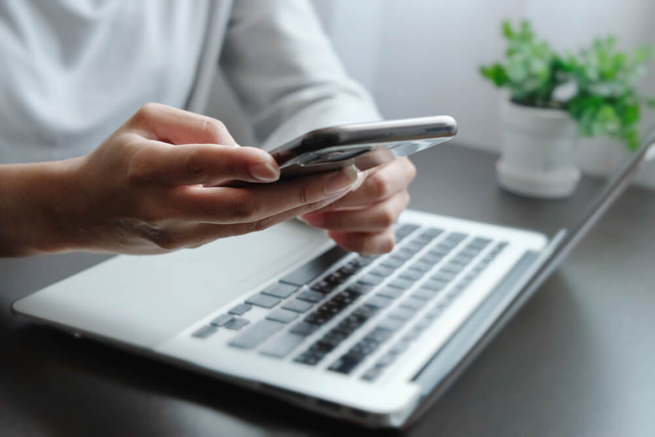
How wide is the white ceramic pot at column 538, row 151, for grasping purposes? Reply in plain English. -> I'd say 0.081 m.
Farther one, the laptop keyboard or the white ceramic pot at column 538, row 151? Reply in plain English. -> That would be the white ceramic pot.
Checking: how far is the smartphone from my camera right now? Reply in plain English. -> 0.483 m, roughly.
